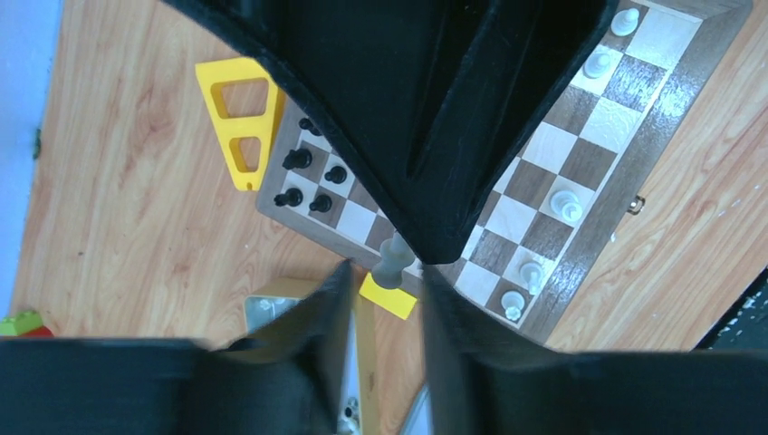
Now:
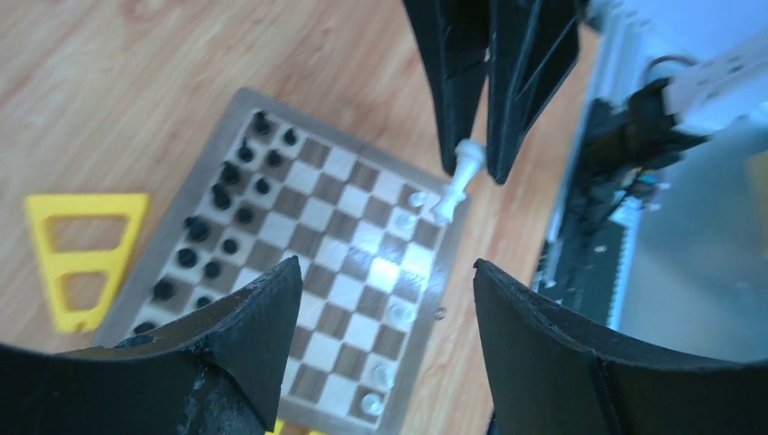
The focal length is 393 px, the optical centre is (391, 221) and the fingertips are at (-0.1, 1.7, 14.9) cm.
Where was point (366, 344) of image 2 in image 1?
[516, 234]
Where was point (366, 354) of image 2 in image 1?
[514, 246]
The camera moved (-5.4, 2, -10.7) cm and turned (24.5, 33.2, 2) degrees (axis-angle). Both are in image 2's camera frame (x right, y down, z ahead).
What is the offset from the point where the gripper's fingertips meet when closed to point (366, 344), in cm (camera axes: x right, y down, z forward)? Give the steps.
Match in image 1: (516, 234)
Lens distortion: small
Without the rotation = (516, 234) rotated by (-24.5, -33.2, -2) degrees = (282, 419)
Disparity in x = 282 - 366 = -84 px
Pixels from centre = 282 - 391 = -109 px
Depth = (focal length × move right - pixels from centre × move ahead) / disparity = (393 × (-5.4) - (-109) × (-10.7)) / (-84) = (-2122.2 - 1166.3) / (-84) = -3288.5 / (-84) = 39.1 cm
Right of the camera = (x - centre x) × depth / focal length = (366 - 391) × 39.1 / 393 = -2.5 cm
Down from the camera = (y - centre y) × depth / focal length = (344 - 221) × 39.1 / 393 = 12.2 cm
From the fingertips = (right, down, depth) - fingertips = (-2.5, 12.2, 39.1) - (-0.1, 1.7, 14.9) = (-2.4, 10.5, 24.2) cm
Between the fingers? no
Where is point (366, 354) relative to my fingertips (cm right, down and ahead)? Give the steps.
Match in image 1: (514, 246)
Lens distortion: small
Without the rotation = (514, 246) rotated by (-24.5, -33.2, -2) degrees = (281, 434)
Disparity in x = 281 - 366 = -85 px
Pixels from centre = 281 - 391 = -110 px
Depth = (focal length × move right - pixels from centre × move ahead) / disparity = (393 × (-5.4) - (-110) × (-10.7)) / (-85) = (-2122.2 - 1177) / (-85) = -3299.2 / (-85) = 38.8 cm
Right of the camera = (x - centre x) × depth / focal length = (366 - 391) × 38.8 / 393 = -2.5 cm
Down from the camera = (y - centre y) × depth / focal length = (354 - 221) × 38.8 / 393 = 13.1 cm
From the fingertips = (right, down, depth) - fingertips = (-2.5, 13.1, 38.8) - (-0.1, 1.7, 14.9) = (-2.4, 11.4, 23.9) cm
Between the fingers? no
